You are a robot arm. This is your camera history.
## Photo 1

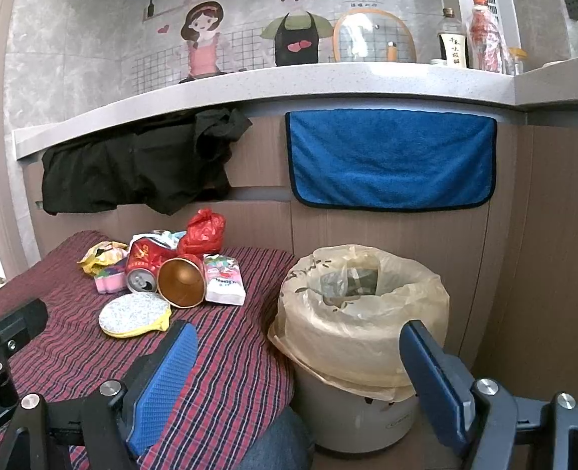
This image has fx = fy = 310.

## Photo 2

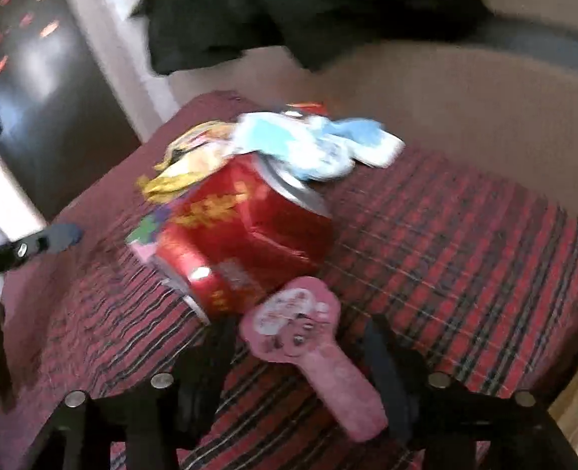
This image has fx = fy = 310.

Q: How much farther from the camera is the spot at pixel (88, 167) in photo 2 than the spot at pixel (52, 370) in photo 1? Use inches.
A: 63.4 inches
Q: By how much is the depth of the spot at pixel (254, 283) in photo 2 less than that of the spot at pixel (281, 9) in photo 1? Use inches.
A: 29.7 inches
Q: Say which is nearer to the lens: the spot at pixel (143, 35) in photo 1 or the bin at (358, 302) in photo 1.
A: the bin at (358, 302) in photo 1
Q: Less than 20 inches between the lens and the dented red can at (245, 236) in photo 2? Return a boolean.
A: true
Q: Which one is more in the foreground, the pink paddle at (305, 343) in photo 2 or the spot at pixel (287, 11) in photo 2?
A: the pink paddle at (305, 343) in photo 2
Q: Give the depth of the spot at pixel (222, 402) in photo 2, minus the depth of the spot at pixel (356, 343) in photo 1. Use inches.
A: -7.5 inches
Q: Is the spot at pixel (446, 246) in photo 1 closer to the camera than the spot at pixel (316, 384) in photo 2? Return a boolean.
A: false
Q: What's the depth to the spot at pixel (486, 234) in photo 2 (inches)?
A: 6.3 inches
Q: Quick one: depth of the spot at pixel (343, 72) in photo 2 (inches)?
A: 10.3 inches
